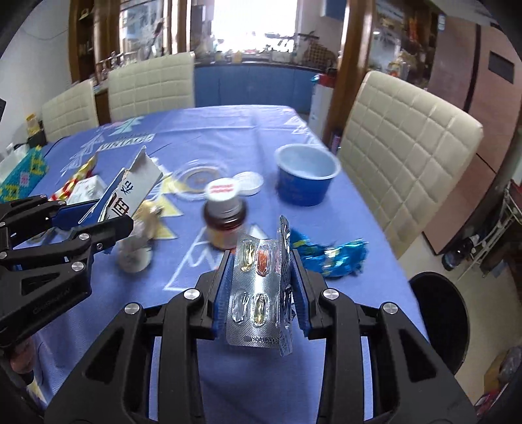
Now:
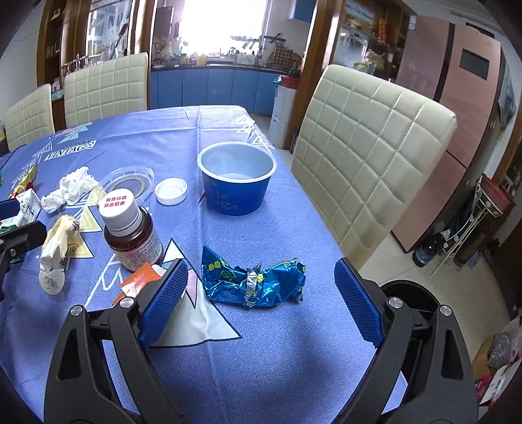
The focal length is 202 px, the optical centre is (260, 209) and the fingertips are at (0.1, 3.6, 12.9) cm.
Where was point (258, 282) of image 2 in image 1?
[336, 255]
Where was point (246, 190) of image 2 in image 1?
[319, 185]
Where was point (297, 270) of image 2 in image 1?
[361, 247]
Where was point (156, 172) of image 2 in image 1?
[229, 166]
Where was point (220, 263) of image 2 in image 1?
[303, 241]
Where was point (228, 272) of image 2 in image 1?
[309, 248]
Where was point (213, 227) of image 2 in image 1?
[288, 215]
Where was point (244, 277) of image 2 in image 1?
[321, 253]
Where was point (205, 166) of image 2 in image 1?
[282, 164]
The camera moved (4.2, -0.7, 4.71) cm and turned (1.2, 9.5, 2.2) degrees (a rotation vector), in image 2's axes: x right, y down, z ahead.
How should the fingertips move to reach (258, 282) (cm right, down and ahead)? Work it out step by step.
In image 1: (336, 255)
Lens distortion: too large to triangulate
Depth ≈ 13.5 cm
Right of the camera ≈ -0.1 cm
Down from the camera ≈ 5.2 cm
From the fingertips = (right, down, depth) - fingertips = (-0.1, 5.2, 13.5) - (0.1, 3.6, 12.9) = (-0.2, 1.6, 0.6) cm
Is that point where the fingertips would close? maybe
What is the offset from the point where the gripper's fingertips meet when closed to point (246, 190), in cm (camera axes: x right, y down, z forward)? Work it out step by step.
In image 1: (319, 185)
Lens distortion: small
Corrected for the turn = (319, 185) rotated by (-1.2, -9.5, -2.2) degrees = (283, 188)
Parallax in x = 283 - 246 = 37 px
Pixels from centre = 283 - 260 = 23 px
Depth = (focal length * move right - pixels from centre * move ahead) / parallax = (202 * 4.2 - 23 * 4.71) / 37 = (848.4 - 108.33) / 37 = 740.07 / 37 = 20.0 cm
Right of the camera = (x - centre x) * depth / focal length = (246 - 260) * 20.0 / 202 = -1.4 cm
Down from the camera = (y - centre y) * depth / focal length = (190 - 209) * 20.0 / 202 = -1.9 cm
From the fingertips = (right, down, depth) - fingertips = (-1.4, -1.9, 20.0) - (0.1, 3.6, 12.9) = (-1.5, -5.5, 7.1) cm
Is that point where the fingertips would close? no
